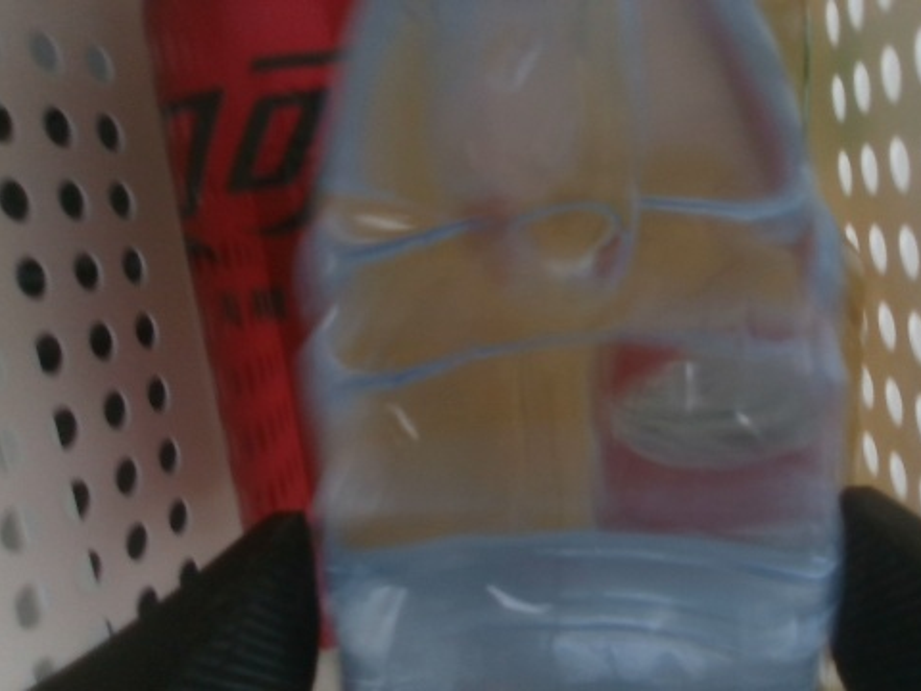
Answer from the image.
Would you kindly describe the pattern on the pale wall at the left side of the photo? Rows of small oval holes
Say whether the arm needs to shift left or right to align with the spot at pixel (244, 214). Left.
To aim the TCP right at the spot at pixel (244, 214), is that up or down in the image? Up.
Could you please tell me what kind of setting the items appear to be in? The items appear to be inside a light-coloured basket or bin.
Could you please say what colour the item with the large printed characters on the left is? Red with black characters
